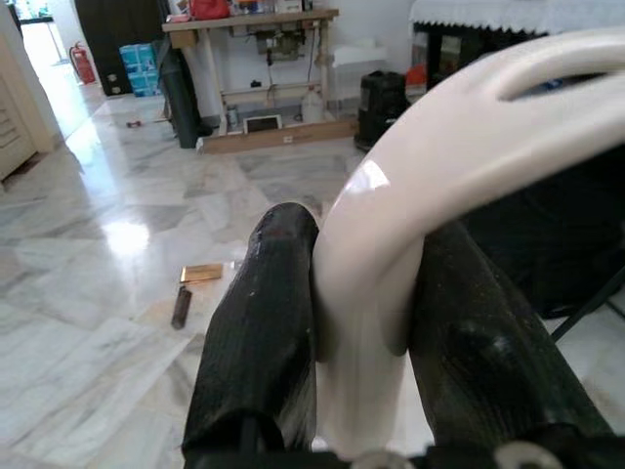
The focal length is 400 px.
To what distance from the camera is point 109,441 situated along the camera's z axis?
882 mm

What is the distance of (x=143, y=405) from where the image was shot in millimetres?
949

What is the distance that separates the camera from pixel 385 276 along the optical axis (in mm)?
67

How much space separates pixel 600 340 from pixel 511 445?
46.66 inches

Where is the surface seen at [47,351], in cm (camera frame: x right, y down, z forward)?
(-75.6, 35.5, 112.4)

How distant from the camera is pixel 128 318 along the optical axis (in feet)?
3.984

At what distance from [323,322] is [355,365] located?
0.045 feet

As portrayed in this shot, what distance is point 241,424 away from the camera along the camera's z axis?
0.257ft

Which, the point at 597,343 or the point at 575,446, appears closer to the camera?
the point at 575,446

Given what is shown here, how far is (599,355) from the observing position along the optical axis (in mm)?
963

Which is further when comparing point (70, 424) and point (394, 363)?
point (70, 424)

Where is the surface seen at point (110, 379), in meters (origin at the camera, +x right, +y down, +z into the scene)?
(-0.522, 0.395, 1.019)

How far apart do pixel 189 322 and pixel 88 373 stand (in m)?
0.284

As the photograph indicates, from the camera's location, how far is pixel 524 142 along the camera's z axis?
83mm

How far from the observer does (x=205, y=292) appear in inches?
50.80

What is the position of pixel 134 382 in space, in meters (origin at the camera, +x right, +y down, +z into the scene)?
(-0.456, 0.398, 1.007)

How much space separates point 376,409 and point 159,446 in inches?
37.42

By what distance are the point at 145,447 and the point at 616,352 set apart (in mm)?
1132

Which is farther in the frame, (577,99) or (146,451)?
(146,451)

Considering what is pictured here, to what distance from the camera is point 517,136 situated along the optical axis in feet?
0.277

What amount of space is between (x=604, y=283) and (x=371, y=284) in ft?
4.143
